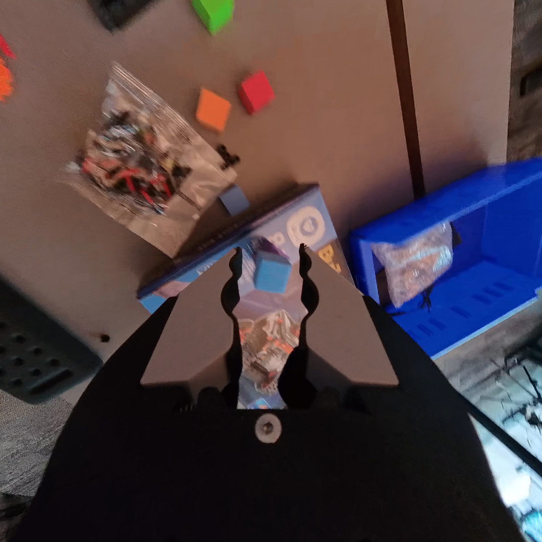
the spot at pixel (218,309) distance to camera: 86 millimeters
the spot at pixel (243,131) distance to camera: 253 millimeters
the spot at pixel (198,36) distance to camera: 214 millimeters
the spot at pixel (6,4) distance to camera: 176 millimeters
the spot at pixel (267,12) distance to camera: 221 millimeters
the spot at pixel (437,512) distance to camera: 39 millimeters
